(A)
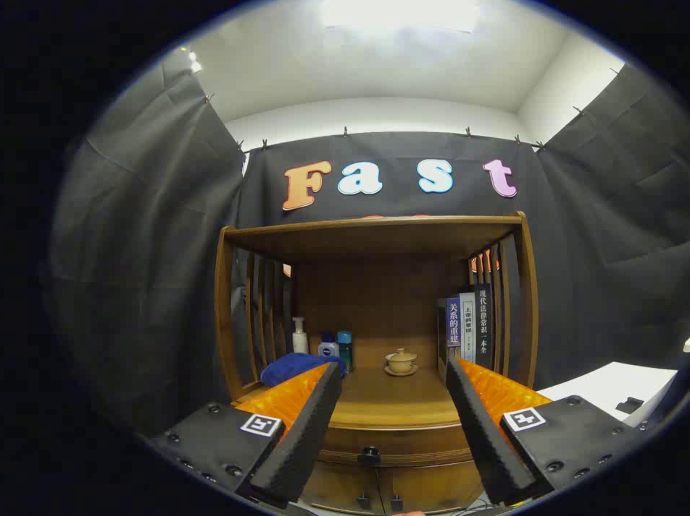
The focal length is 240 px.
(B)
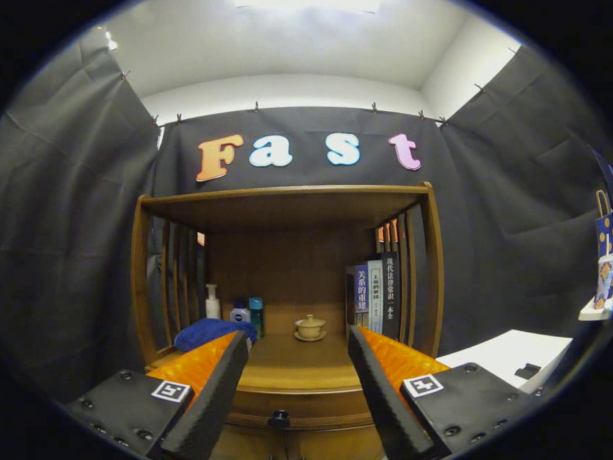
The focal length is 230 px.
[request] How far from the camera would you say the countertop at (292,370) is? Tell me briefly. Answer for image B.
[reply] About 38.8 cm.
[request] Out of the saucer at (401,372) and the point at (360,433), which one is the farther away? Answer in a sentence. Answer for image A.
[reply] The saucer at (401,372) is the farther one.
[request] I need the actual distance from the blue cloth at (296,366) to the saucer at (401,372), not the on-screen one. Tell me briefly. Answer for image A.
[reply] About 27.4 cm, straight-line.
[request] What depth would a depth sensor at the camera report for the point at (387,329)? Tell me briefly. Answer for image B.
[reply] Somewhere near 46.0 cm.
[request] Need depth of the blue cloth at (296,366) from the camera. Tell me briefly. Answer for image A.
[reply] Approximately 52.7 cm.
